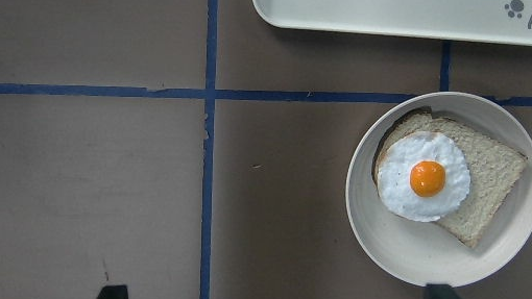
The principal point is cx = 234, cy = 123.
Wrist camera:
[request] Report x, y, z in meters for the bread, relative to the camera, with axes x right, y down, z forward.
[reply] [0.264, 0.043, 0.485]
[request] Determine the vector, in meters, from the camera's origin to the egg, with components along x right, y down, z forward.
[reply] [0.185, 0.045, 0.474]
